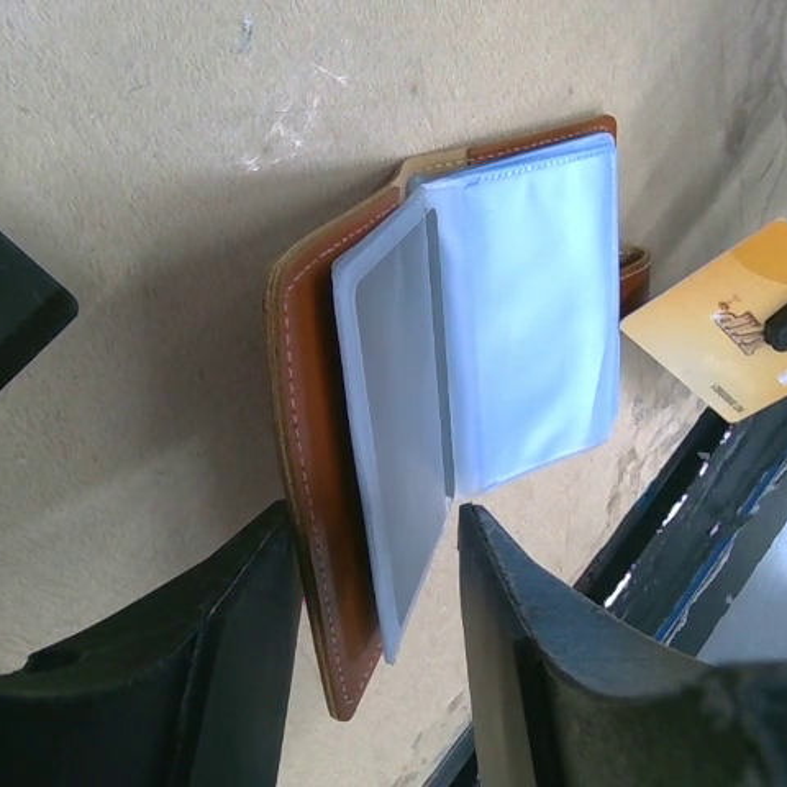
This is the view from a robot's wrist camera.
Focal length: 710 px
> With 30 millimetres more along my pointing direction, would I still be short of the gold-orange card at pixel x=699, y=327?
yes
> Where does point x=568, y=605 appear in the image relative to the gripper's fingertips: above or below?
below
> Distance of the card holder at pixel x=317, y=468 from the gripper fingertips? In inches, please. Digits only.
1.2
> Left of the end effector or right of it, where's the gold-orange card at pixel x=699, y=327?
right
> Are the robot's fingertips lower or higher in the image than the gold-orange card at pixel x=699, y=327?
lower
